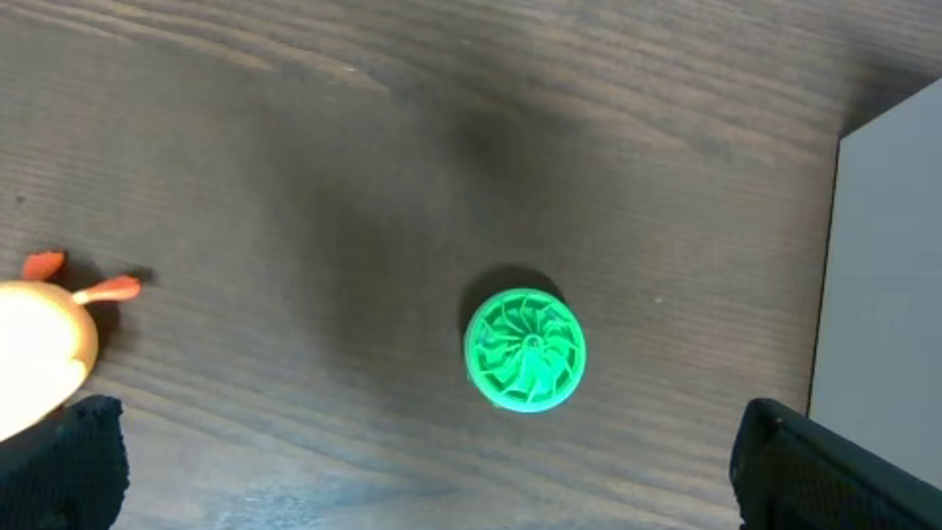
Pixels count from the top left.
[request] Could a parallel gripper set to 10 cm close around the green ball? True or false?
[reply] True.
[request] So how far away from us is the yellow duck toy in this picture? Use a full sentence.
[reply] Relative to the camera, the yellow duck toy sits at a depth of 24.9 cm.
